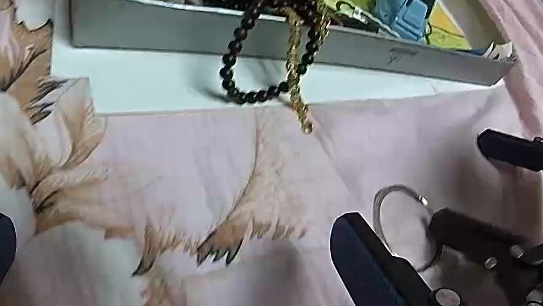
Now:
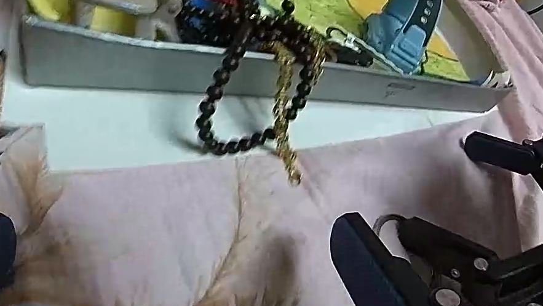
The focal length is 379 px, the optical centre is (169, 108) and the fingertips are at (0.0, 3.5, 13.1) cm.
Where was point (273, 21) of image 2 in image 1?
out of view
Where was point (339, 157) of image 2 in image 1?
[347, 112]
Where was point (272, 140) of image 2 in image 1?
[286, 93]
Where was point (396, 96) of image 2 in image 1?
[400, 62]
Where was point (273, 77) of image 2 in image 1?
[285, 38]
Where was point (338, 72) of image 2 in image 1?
[343, 36]
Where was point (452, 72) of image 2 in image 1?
[457, 46]
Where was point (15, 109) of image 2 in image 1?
[63, 66]
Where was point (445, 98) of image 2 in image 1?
[447, 67]
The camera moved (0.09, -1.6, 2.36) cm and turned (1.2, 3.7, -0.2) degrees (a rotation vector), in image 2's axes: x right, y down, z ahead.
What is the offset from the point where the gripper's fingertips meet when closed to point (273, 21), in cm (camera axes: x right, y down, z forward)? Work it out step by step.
In image 1: out of view, so can't triangulate
Depth by eye ≈ 14.6 cm
Right of the camera ≈ 4.2 cm
Down from the camera ≈ -3.5 cm
Offset = (right, down, depth) − fingertips = (4.2, -3.5, 14.6) − (0.0, 3.5, 13.1) = (4.2, -7.0, 1.5) cm
Would the fingertips close on that exact spot? no
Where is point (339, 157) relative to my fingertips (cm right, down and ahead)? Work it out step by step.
In image 1: (347, 112)
Lens distortion: too large to triangulate
Depth by eye ≈ 16.3 cm
Right of the camera ≈ 8.0 cm
Down from the camera ≈ 2.3 cm
Offset = (right, down, depth) − fingertips = (8.0, 2.3, 16.3) − (0.0, 3.5, 13.1) = (8.0, -1.2, 3.2) cm
Would the fingertips close on that exact spot? no
